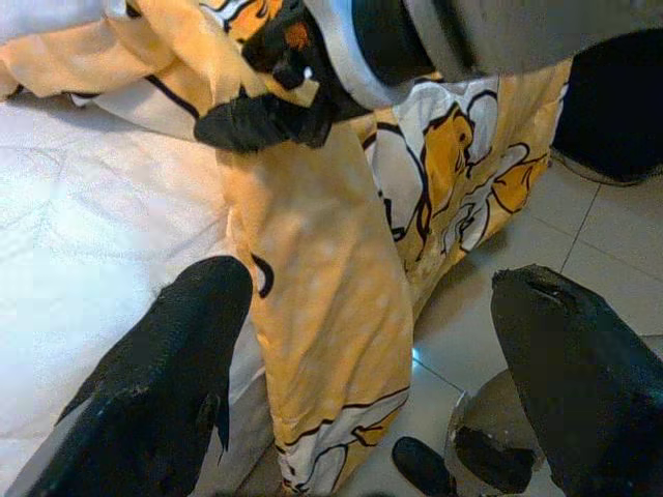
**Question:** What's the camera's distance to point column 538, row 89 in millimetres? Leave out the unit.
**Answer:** 653

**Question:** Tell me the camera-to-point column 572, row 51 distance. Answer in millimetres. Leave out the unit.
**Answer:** 129

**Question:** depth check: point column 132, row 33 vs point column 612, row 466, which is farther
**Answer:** point column 132, row 33

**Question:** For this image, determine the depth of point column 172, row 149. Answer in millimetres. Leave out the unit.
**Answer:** 318

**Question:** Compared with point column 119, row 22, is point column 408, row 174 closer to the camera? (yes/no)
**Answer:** No.

